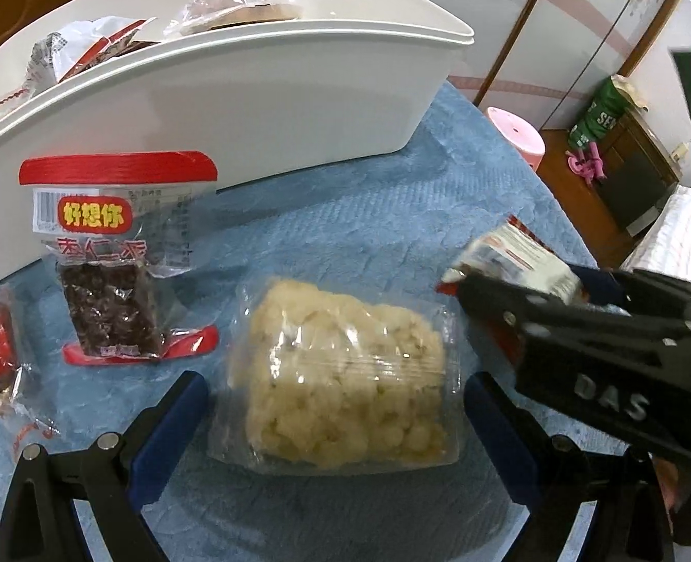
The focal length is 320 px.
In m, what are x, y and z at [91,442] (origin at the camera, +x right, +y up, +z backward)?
(-0.107, -0.068, -0.088)

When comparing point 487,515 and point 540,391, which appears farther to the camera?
point 487,515

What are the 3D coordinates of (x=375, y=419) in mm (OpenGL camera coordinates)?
(10, -43, -92)

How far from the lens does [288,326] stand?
0.10 m

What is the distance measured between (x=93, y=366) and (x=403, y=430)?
0.421 feet

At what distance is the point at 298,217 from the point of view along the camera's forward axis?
0.15 m

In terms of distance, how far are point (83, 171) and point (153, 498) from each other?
99 mm

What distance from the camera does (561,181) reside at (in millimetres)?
1359

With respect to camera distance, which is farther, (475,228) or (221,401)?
(475,228)

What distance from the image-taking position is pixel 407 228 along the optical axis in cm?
15.7

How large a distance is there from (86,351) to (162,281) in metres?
0.05

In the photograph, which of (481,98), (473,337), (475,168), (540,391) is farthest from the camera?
(481,98)

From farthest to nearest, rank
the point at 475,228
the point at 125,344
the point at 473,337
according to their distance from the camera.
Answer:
the point at 475,228 → the point at 473,337 → the point at 125,344

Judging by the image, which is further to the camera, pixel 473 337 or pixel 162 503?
pixel 473 337

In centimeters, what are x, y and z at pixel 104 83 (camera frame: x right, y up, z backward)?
(-7.3, 6.1, -6.1)

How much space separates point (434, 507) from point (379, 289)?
3.95 inches

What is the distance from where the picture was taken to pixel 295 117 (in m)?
0.12

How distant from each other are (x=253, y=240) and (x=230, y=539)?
0.426 ft

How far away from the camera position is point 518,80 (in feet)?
3.11

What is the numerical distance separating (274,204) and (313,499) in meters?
0.13

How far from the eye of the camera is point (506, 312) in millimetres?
104

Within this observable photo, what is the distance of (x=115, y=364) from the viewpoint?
105mm

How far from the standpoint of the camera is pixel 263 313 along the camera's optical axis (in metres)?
0.10
